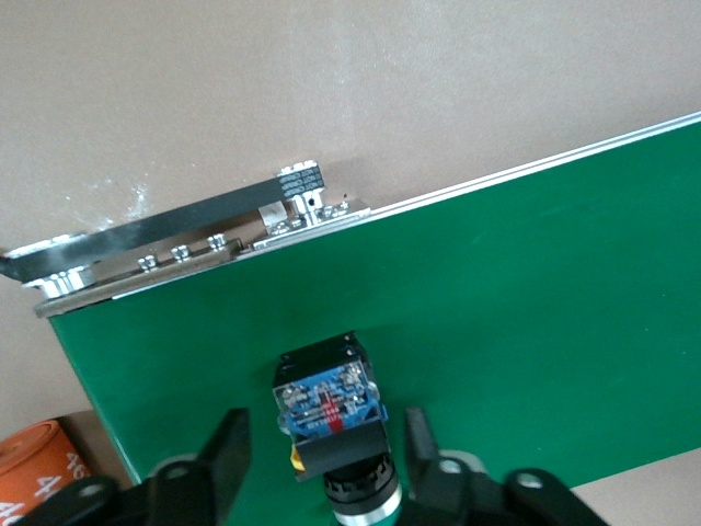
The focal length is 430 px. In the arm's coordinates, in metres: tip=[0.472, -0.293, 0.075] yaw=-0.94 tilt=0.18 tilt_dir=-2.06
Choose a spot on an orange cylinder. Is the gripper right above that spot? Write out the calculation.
Orange cylinder: pixel (39, 460)
Going straight down, the gripper lands at: (327, 428)
Error right in the image: about -0.149 m
Error up in the image: about -0.047 m
Image right, in the arm's axes = (cos(yaw), sin(yaw)) = (cos(-0.94), sin(-0.94)) = (0.590, -0.808)
Image up, in the arm's axes = (-sin(yaw), cos(yaw)) = (0.808, 0.590)
Move = error right * image right + error up * image up = -0.149 * (0.590, -0.808) + (-0.047) * (0.808, 0.590) = (-0.126, 0.093) m
Target = tip + move = (0.472, -0.293) + (-0.126, 0.093) = (0.346, -0.200) m
Length of the move = sqrt((-0.126)^2 + 0.093^2) = 0.157 m
Lined up (within 0.02 m)? 0.157 >= 0.02, so no
